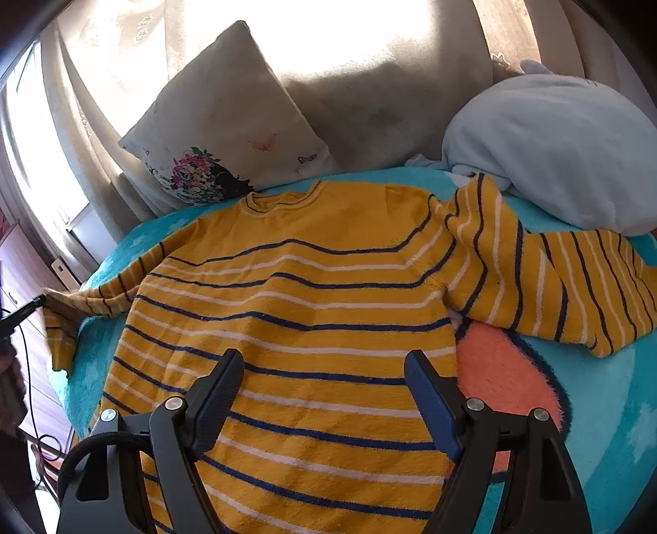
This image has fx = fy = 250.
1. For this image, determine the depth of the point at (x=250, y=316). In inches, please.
Approximately 7.7 in.
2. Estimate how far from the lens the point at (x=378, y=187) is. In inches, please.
Approximately 11.4 in.
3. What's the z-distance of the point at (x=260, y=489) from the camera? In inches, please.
Approximately 4.3 in.
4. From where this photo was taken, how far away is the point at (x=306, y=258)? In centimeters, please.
Approximately 23.4 cm.
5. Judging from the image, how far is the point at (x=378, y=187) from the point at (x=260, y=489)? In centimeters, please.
Approximately 31.8 cm.
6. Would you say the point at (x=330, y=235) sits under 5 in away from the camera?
No.
